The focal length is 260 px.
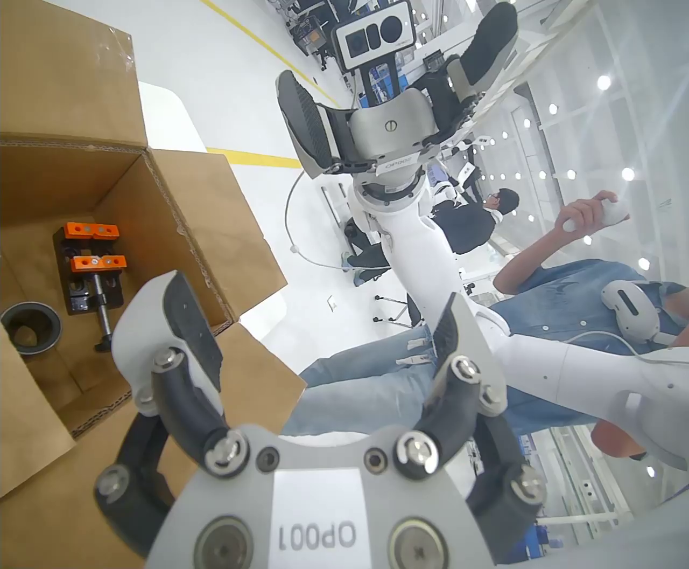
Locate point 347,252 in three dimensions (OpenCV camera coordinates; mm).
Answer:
(236, -328, 3024)

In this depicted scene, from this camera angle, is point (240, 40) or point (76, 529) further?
point (240, 40)

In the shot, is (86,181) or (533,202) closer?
(86,181)

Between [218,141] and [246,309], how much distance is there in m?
1.705

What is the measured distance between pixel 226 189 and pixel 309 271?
71.73 inches

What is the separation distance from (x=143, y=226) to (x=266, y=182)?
73.81 inches

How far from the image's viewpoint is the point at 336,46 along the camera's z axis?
208 millimetres

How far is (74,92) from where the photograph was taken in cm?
21.0

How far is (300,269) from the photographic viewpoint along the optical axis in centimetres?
208.8

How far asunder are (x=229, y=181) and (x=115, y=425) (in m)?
0.327

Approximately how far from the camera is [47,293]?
28.6 centimetres

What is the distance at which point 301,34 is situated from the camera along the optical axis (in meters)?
3.795

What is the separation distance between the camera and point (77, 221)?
1.098ft

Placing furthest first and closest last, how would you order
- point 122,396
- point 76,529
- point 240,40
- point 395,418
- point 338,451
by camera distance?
point 240,40
point 395,418
point 122,396
point 76,529
point 338,451

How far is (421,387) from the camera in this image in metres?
0.693

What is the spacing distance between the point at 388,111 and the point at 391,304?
12.135 feet

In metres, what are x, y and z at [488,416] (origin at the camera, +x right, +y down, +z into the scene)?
(0.051, 0.043, 0.079)

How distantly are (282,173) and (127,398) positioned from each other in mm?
2357

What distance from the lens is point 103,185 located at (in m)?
0.305

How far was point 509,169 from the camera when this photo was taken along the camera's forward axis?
5732 mm

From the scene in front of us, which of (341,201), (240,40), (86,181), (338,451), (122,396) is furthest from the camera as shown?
(341,201)

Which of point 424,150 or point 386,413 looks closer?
point 424,150

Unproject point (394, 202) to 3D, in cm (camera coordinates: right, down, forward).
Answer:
(7.0, -8.3, 27.0)
